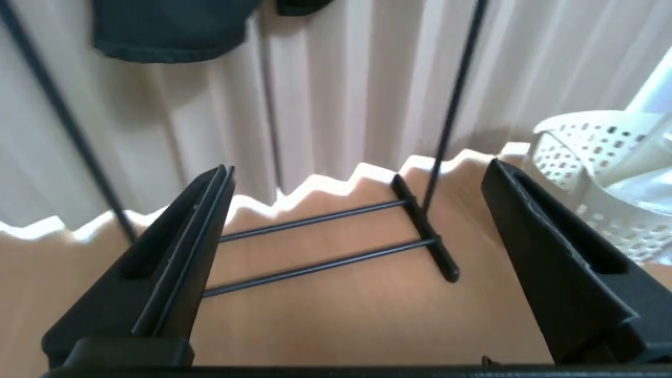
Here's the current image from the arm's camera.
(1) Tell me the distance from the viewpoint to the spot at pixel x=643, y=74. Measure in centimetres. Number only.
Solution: 126.4
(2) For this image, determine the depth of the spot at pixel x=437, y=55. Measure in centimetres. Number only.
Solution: 99.0
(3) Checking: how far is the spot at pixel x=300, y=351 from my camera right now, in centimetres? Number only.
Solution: 80.1
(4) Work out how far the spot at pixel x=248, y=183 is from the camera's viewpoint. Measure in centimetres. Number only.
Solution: 109.6
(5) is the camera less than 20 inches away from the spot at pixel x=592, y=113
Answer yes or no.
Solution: No
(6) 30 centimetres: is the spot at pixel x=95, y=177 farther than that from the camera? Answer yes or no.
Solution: Yes
